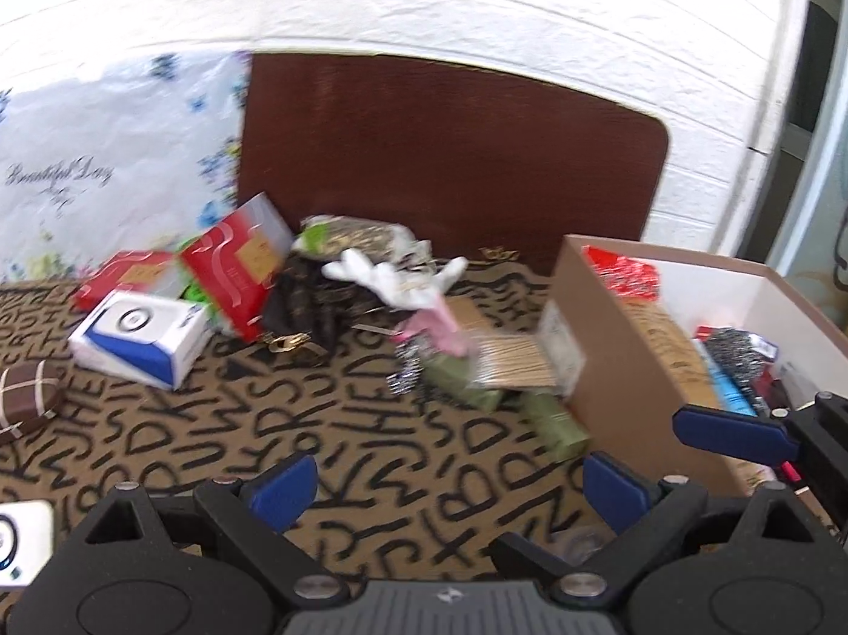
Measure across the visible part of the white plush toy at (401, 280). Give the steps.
Real size ~ 12.6 cm
Edges: (324, 274), (452, 285)
Size in pixels = sqrt((452 - 324)**2 + (285 - 274)**2) = 128 px
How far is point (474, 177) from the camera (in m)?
0.465
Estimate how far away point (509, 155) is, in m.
0.456
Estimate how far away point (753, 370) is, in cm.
33.1
